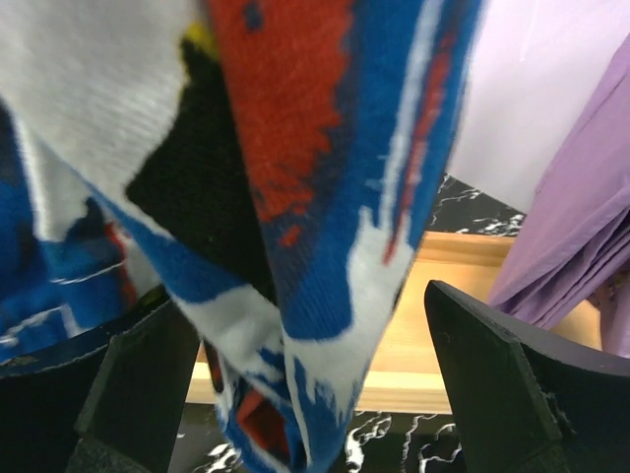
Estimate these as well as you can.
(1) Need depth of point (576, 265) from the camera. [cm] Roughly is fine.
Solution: About 27 cm.
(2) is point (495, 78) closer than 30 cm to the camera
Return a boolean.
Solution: False
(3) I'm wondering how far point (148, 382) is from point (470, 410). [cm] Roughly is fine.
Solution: About 9 cm.
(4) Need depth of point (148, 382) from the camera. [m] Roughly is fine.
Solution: About 0.10 m.
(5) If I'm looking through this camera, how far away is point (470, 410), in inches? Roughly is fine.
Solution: About 4 in.
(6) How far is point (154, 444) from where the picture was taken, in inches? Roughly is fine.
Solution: About 4 in.
